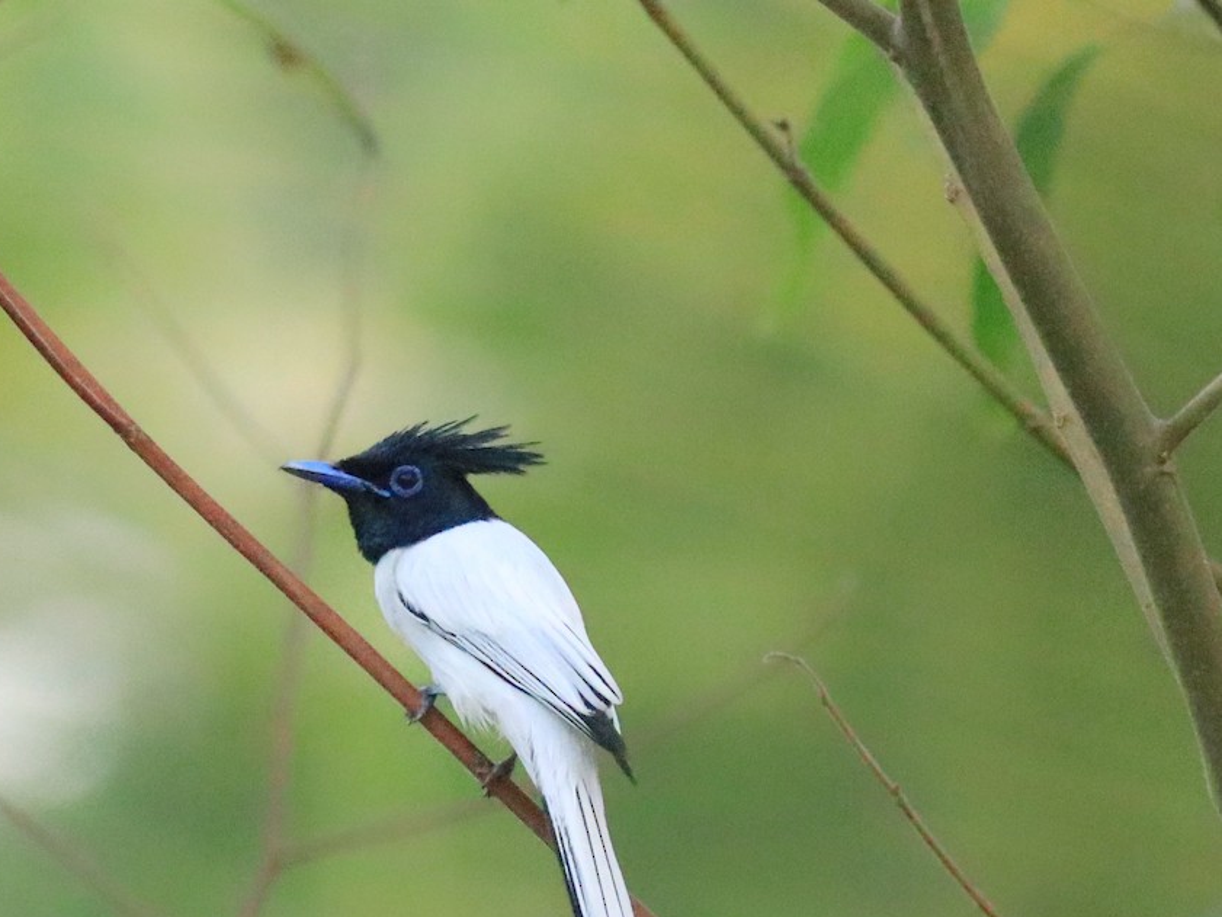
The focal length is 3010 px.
d(the green leaf seen at (1039,169), pixel (547,720)):
0.24 metres
pixel (427,451) distance from lens:
1.16 metres
the green leaf seen at (1039,169) camera range:
0.94 metres
depth of pixel (560,680):
1.00 metres
